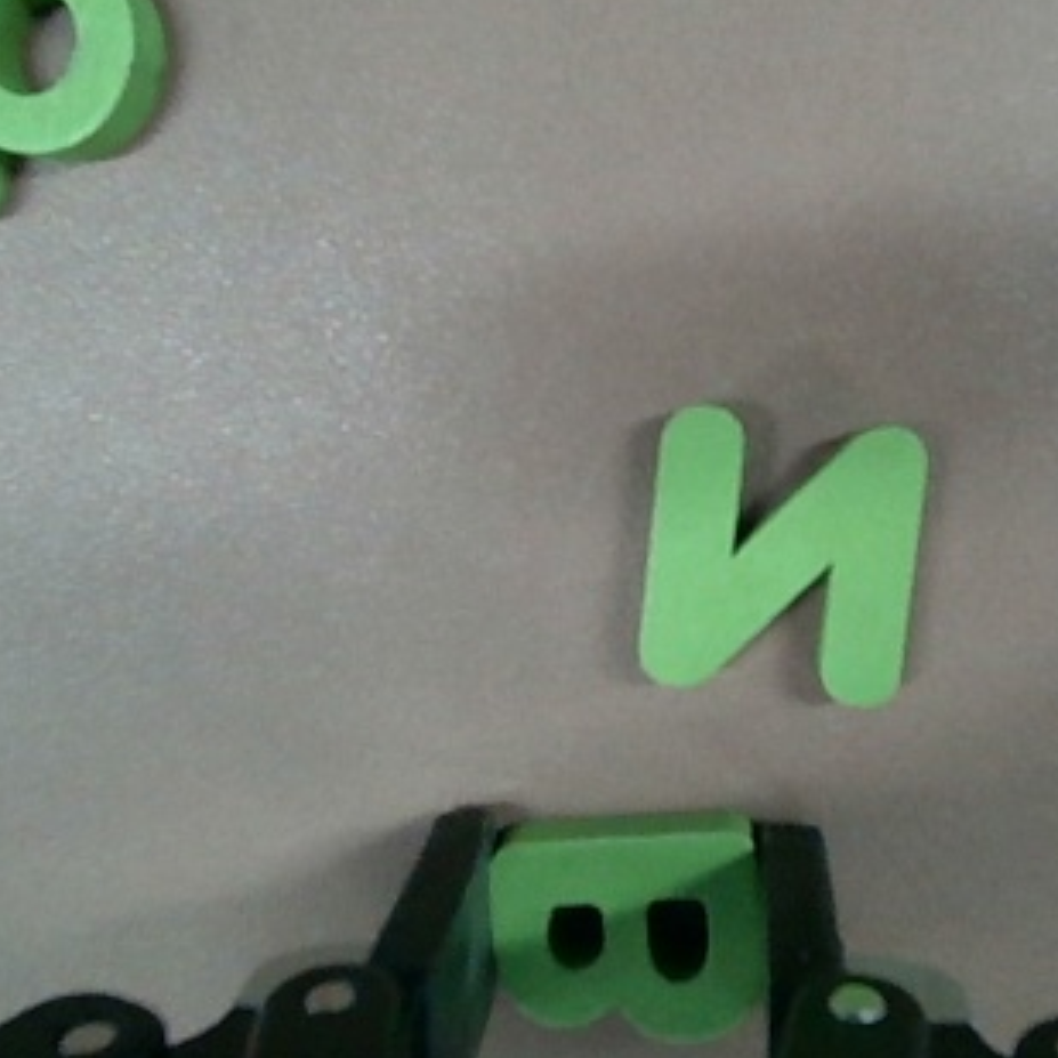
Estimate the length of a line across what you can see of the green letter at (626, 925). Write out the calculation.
Physical size ≈ 2.3 cm
Edge pixels: (626, 820), (626, 1018)
Apparent size = 1018 - 820 = 198 px
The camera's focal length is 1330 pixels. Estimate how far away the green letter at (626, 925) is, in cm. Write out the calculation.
Depth = focal length · physical size / apparent size = 1330 · 2.3 / 198 = 15.4 cm
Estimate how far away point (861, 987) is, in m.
0.120
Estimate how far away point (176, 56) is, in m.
0.151
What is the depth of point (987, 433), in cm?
15.5
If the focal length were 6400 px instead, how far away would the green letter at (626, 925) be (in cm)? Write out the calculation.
Depth = focal length · physical size / apparent size = 6400 · 2.3 / 198 = 74.3 cm
